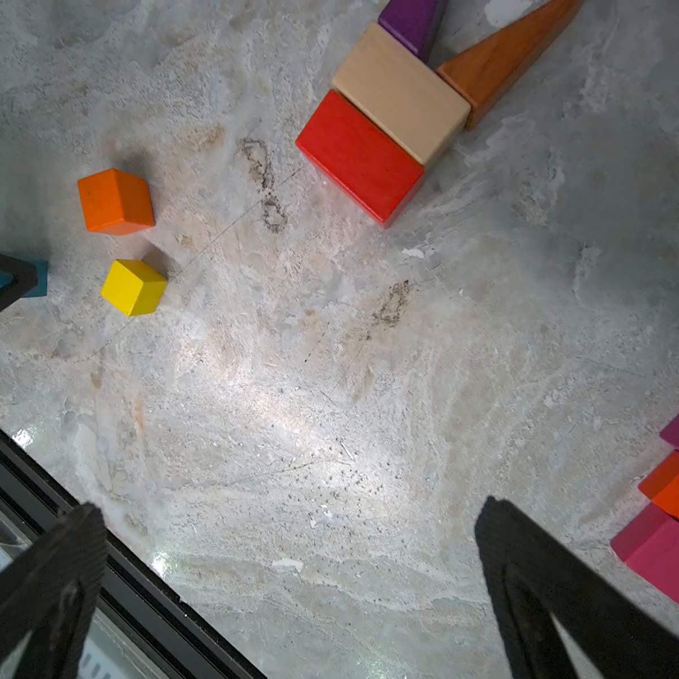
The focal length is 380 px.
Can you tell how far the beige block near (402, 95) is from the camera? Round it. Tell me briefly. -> Close to 7 inches.
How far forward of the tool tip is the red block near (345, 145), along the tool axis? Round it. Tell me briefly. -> 6 inches from the fingertips.
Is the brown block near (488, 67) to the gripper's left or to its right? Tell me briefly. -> Right, as far as I can tell.
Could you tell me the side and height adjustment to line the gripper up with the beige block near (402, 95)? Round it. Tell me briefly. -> Move the gripper 2 inches right and 4 inches up.
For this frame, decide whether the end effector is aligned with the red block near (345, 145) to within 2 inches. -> no
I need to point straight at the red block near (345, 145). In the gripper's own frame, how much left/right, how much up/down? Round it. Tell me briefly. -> You'd move 1 inch right and 3 inches up.
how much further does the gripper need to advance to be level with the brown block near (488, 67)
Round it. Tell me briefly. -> Looks like 5 inches.
